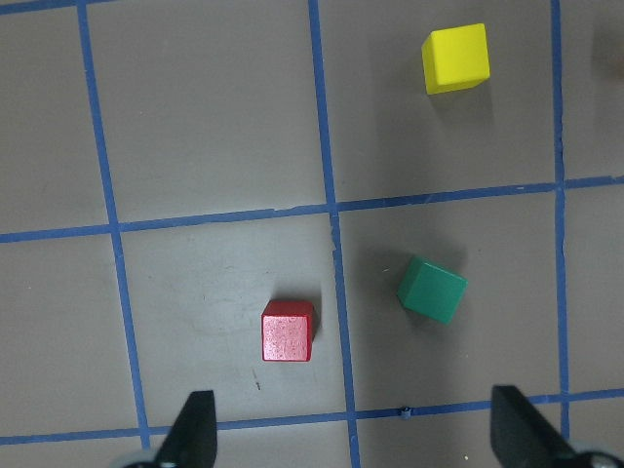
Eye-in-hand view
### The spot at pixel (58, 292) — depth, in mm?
504 millimetres

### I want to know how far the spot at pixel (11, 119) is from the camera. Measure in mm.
481 millimetres

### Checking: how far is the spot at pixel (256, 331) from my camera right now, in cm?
50.6 centimetres

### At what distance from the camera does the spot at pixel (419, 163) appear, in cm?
47.8 centimetres

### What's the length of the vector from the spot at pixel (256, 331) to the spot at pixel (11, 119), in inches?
13.7 inches

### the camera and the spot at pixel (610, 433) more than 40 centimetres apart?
yes

